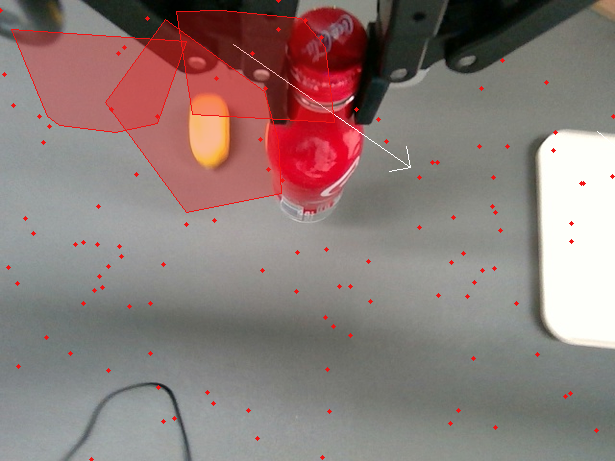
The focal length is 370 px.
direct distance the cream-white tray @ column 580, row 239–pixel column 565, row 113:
17 centimetres.
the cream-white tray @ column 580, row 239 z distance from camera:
46 centimetres.
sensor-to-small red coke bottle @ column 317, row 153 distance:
16 centimetres.
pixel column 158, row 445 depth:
40 centimetres.
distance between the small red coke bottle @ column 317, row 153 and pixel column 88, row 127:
43 centimetres.
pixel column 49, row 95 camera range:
48 centimetres.
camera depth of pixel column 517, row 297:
44 centimetres.
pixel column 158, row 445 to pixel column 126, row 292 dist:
17 centimetres.
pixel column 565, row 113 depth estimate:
49 centimetres.
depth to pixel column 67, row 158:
47 centimetres.
